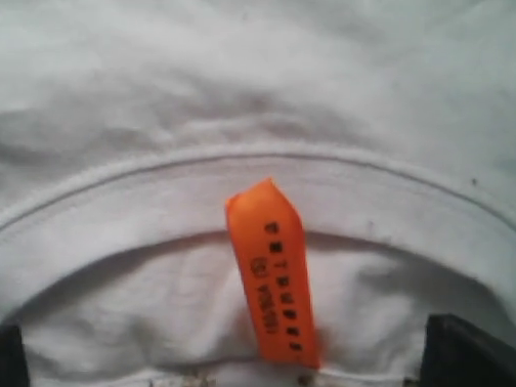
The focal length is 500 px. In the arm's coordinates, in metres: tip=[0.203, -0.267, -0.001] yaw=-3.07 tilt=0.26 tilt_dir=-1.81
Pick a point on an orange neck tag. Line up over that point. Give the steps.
Orange neck tag: at (275, 277)
Where the gripper would land: (223, 354)
Gap right in the picture ≈ 0.010 m
Gap up in the picture ≈ 0.022 m
Picture right, in the arm's axes = (cos(yaw), sin(yaw)) = (cos(-3.07), sin(-3.07)) = (-0.997, -0.072)
Picture up, in the arm's axes = (-sin(yaw), cos(yaw)) = (0.072, -0.997)
Move = gap right * picture right + gap up * picture up = 0.010 * (-0.997, -0.072) + 0.022 * (0.072, -0.997) = (-0.008, -0.023) m
Goal = tip + move = (0.203, -0.267) + (-0.008, -0.023) = (0.195, -0.290) m
Length of the move = sqrt((-0.008)^2 + (-0.023)^2) = 0.024 m
Lined up before moving (within 0.02 m)? 0.024 >= 0.02, so no
